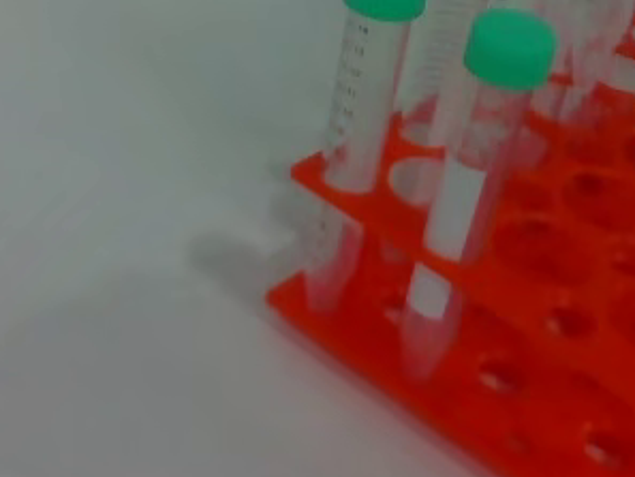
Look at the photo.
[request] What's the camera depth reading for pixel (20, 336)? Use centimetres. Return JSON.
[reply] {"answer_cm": 36.2}
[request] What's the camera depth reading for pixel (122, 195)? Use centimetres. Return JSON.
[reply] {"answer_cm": 41.8}
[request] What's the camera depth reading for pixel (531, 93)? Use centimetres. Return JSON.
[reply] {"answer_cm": 30.5}
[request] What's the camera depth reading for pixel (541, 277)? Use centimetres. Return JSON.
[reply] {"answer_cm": 34.8}
